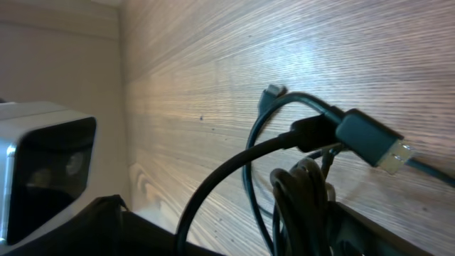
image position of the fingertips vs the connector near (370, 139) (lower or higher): lower
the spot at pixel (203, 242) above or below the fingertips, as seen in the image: below
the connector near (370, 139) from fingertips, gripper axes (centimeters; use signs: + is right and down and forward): [6, -2, 2]
